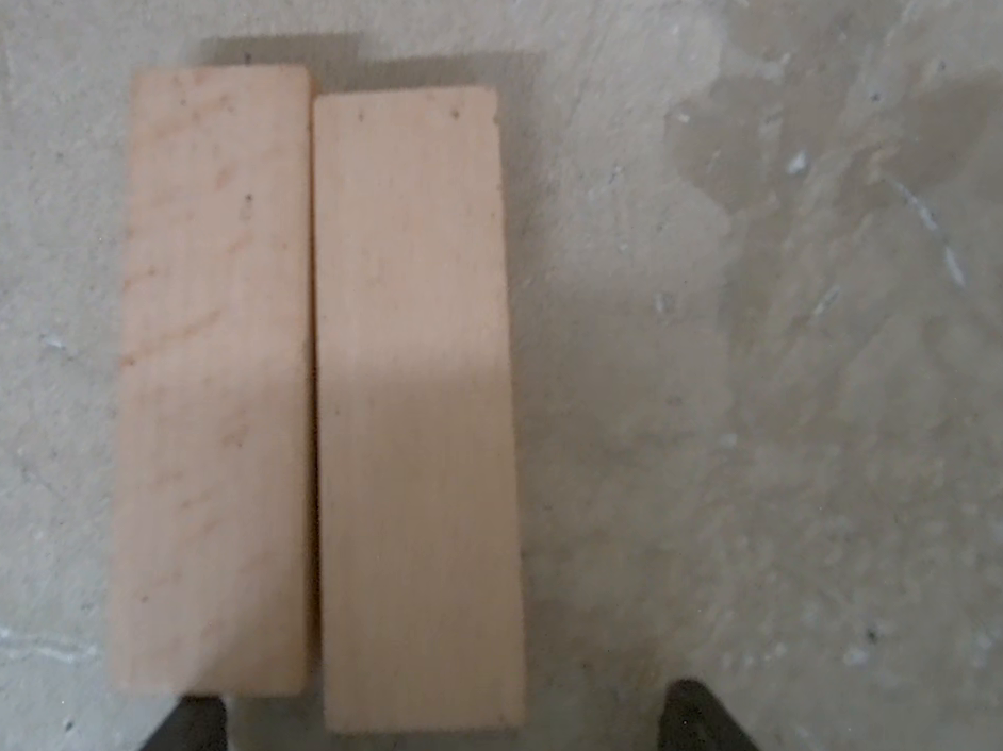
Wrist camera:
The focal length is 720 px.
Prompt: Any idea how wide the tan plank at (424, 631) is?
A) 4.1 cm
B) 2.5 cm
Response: B

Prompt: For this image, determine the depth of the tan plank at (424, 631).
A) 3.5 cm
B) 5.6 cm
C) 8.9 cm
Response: C

